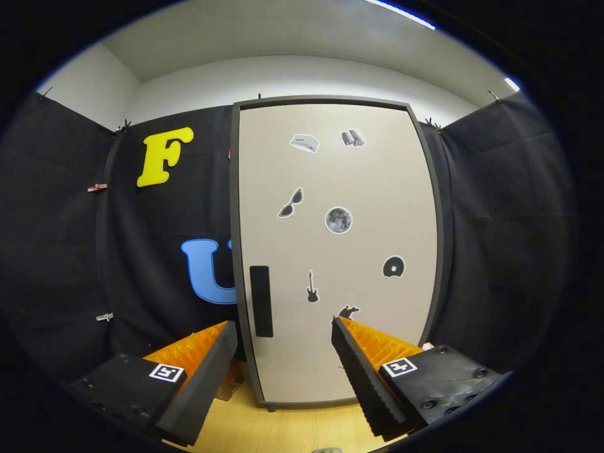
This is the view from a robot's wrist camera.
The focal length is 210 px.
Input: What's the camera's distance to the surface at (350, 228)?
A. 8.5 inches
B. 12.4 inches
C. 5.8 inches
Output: B.
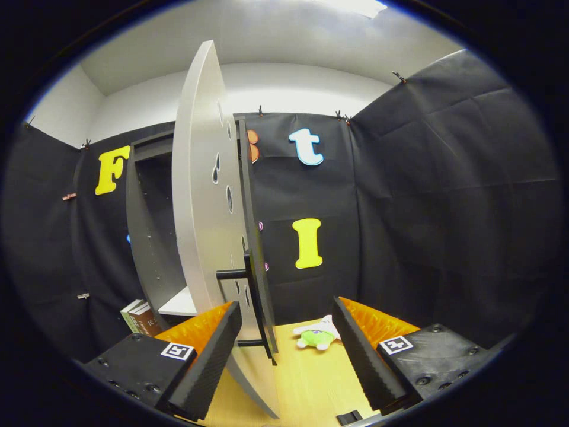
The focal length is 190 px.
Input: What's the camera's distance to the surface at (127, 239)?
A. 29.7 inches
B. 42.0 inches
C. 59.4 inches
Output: A.
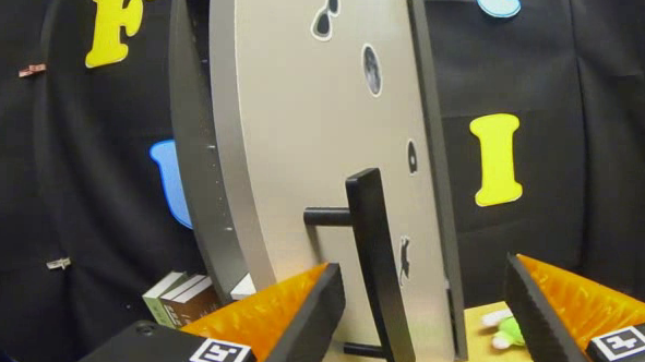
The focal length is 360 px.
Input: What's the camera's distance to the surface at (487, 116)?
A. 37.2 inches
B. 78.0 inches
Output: A.
